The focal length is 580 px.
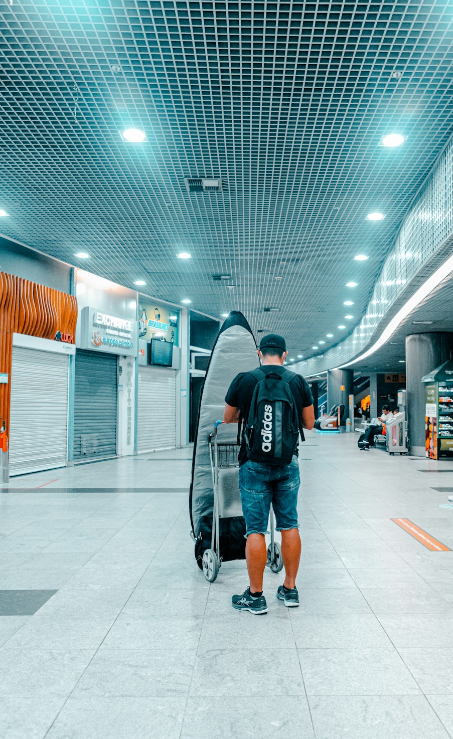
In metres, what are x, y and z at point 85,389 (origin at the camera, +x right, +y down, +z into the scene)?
(-3.03, 0.43, 12.61)

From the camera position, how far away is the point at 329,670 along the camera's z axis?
98.5 inches

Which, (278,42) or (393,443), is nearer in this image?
(278,42)

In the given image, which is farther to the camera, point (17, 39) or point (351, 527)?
point (351, 527)

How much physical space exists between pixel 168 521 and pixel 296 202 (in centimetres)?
461

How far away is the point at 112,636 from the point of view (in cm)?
289

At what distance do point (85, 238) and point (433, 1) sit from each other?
7040 mm

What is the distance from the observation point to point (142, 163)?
22.3 feet

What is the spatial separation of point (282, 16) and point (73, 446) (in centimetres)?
956

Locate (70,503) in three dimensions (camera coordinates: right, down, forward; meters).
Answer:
(-1.88, 1.62, 7.13)

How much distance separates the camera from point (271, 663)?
8.46 feet

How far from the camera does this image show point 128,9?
13.6 feet

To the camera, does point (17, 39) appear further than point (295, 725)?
Yes

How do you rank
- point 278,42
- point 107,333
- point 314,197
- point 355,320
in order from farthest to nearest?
1. point 355,320
2. point 107,333
3. point 314,197
4. point 278,42

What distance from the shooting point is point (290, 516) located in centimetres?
335

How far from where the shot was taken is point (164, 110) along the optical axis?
5610mm

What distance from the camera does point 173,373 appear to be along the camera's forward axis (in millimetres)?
16692

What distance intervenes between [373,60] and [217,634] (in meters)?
4.38

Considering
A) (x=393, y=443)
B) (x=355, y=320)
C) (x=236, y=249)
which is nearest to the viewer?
(x=236, y=249)

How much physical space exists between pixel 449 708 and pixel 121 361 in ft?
41.3

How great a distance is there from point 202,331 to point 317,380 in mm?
23247

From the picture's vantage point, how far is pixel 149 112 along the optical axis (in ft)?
18.6

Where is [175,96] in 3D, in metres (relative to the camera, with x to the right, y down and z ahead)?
(-0.46, -2.49, 5.33)
